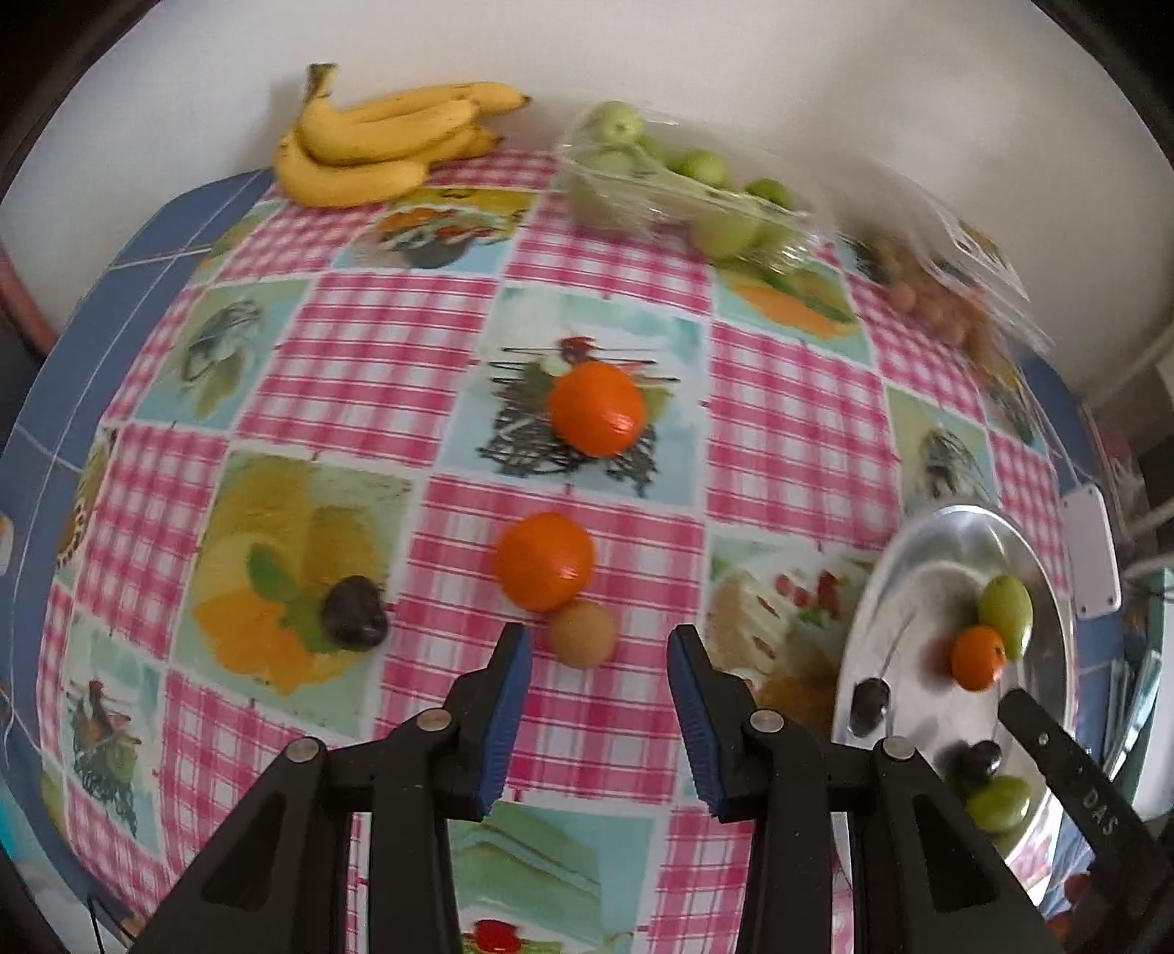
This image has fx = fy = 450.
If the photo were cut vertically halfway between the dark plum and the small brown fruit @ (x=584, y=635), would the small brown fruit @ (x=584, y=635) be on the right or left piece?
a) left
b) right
b
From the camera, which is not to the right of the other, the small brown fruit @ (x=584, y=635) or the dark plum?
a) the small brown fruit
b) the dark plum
b
